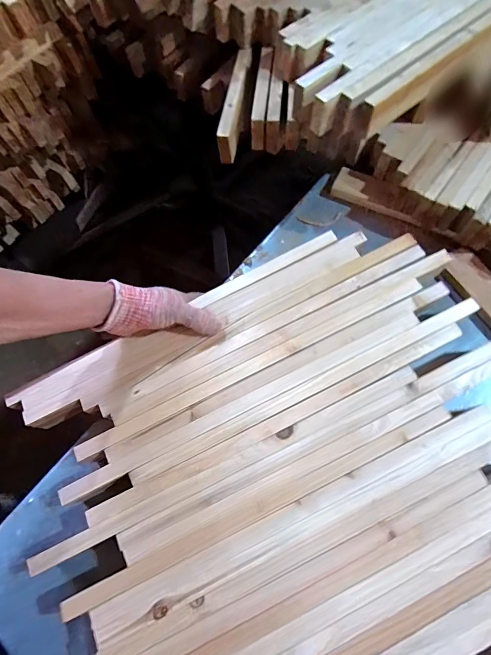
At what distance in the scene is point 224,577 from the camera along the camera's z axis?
0.37 m

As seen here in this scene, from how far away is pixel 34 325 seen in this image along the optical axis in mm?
373

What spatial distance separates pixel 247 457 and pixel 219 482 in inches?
1.64

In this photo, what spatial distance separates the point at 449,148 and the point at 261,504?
57.2 cm

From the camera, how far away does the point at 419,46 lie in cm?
49.6

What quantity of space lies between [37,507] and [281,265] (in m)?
0.45

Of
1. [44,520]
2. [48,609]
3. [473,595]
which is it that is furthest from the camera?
[44,520]

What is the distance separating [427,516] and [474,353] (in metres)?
0.20

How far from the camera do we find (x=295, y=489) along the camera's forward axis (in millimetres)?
399

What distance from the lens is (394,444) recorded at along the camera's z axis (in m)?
0.41

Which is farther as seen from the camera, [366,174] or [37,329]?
[366,174]

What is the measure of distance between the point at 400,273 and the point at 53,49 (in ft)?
2.62

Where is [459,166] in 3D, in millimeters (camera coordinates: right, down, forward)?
(316, -237, 527)

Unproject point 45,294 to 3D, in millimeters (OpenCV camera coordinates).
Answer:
(-210, -34, 374)

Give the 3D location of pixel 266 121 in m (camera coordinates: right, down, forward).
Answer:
(0.030, -0.296, 0.512)

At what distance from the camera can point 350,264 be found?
0.50 meters

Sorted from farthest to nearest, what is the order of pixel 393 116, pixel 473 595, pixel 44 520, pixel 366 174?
pixel 366 174 > pixel 393 116 > pixel 44 520 > pixel 473 595

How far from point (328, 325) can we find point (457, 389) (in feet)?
0.56

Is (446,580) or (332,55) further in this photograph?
(332,55)

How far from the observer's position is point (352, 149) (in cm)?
61.0

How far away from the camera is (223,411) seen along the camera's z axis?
17.07 inches

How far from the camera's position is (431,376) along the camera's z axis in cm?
43.8

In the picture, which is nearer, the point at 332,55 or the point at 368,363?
the point at 368,363
